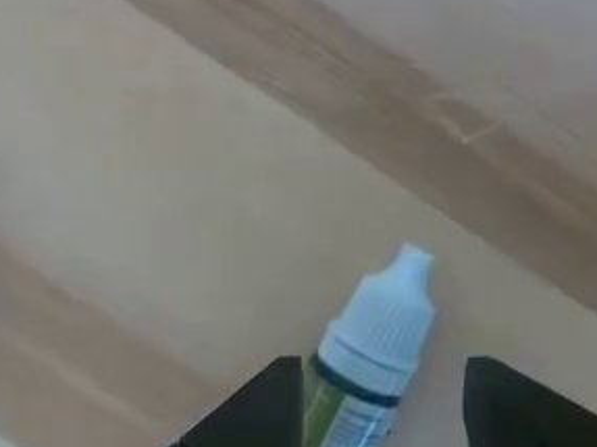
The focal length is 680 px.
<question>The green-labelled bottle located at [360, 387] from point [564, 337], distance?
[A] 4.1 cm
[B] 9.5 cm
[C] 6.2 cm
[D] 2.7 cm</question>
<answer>A</answer>
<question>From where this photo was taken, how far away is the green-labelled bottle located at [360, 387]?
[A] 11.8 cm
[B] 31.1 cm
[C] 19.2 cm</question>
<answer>A</answer>
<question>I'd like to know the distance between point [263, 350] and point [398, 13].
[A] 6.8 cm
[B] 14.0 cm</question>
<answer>A</answer>
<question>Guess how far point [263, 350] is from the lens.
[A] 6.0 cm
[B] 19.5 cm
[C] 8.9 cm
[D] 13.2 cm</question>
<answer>D</answer>
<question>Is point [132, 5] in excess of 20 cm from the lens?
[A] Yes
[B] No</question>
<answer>B</answer>
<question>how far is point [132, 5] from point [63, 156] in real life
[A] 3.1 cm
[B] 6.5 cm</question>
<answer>A</answer>
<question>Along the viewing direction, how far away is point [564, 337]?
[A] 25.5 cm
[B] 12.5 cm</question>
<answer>B</answer>
